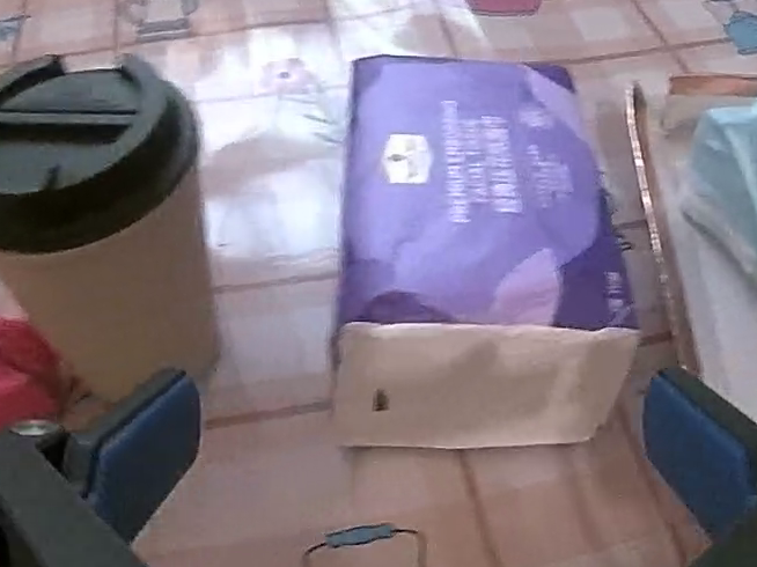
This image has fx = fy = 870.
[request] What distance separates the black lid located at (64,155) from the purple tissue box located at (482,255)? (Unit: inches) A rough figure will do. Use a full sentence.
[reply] The 3D distance between the black lid located at (64,155) and the purple tissue box located at (482,255) comes to 5 inches.
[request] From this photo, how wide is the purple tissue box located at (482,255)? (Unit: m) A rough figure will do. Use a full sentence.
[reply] To grasp the purple tissue box located at (482,255), the gripper must open about 0.10 metres.
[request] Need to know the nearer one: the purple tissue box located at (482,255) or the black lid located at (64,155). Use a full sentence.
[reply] Comparing the purple tissue box located at (482,255) with the black lid located at (64,155), the nearer to the camera is the black lid.
